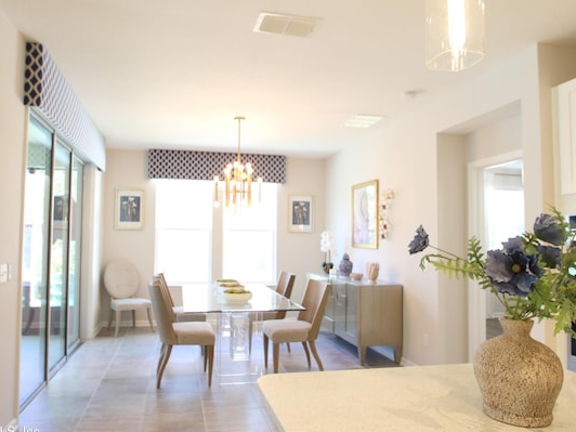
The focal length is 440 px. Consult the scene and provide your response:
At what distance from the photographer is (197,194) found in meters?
6.83

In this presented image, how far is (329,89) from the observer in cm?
394

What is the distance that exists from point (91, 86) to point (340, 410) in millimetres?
3655

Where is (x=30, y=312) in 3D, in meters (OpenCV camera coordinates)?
(-2.07, 0.77, 3.41)

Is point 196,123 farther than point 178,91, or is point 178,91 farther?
point 196,123

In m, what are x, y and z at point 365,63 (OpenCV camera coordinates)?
(0.59, -1.17, 3.39)

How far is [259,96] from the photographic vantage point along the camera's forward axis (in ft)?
13.5

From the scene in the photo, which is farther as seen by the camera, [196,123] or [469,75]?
[196,123]

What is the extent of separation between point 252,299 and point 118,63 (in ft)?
8.05

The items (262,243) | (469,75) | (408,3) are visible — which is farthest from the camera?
(262,243)

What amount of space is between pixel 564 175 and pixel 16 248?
143 inches

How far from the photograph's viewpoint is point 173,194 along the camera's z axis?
6.75m

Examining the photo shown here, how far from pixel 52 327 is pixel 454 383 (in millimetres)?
3899

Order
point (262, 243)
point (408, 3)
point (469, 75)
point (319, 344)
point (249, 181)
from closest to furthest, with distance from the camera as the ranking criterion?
point (408, 3) → point (469, 75) → point (249, 181) → point (319, 344) → point (262, 243)

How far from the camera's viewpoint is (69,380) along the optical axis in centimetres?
390

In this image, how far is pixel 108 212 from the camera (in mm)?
6337

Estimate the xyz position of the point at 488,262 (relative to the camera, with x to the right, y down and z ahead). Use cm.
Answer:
(46, 11, 104)

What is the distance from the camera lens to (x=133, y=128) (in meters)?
5.27

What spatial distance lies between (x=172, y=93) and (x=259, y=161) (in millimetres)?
2944

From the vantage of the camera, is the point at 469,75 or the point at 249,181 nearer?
the point at 469,75

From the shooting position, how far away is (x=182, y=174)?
6.51 metres

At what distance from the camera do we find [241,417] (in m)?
3.20

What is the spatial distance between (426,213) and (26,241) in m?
3.54
